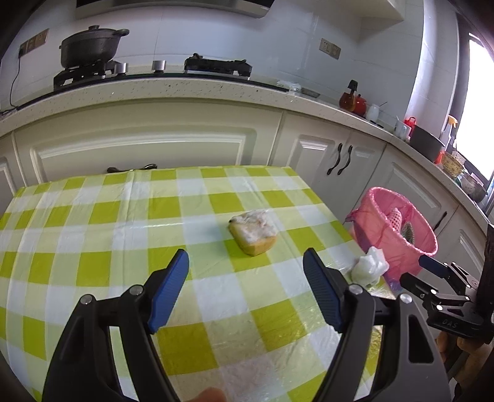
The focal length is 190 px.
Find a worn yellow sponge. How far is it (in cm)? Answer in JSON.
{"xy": [251, 229], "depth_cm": 27.6}
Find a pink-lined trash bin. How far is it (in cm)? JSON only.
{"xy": [373, 229], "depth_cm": 32.1}
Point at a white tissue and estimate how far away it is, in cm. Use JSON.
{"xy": [369, 268], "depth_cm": 22.7}
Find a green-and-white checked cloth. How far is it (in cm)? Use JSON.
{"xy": [246, 330], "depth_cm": 18.4}
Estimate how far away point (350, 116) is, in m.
0.479
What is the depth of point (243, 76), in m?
0.515
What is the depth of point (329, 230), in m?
0.352
